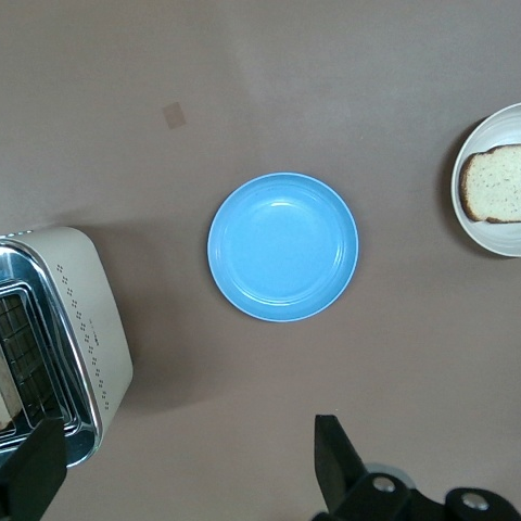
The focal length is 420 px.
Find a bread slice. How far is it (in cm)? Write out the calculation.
Location: (511, 183)
Opposite edges: (511, 144), (511, 221)
Size in the image = 221 - 144 = 77 px
Real size ≈ 10.0 cm
Depth = focal length · real size / size in the image = 420 · 10.0 / 77 = 54.5 cm
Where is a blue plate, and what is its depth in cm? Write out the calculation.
Location: (282, 236)
Opposite edges: (207, 247), (357, 247)
Size in the image = 357 - 207 = 150 px
Real size ≈ 19.8 cm
Depth = focal length · real size / size in the image = 420 · 19.8 / 150 = 55.4 cm
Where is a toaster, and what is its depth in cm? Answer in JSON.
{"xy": [32, 290], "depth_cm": 40.4}
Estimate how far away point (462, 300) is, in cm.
58.9
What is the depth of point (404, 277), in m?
0.58
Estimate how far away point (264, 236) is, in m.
0.56
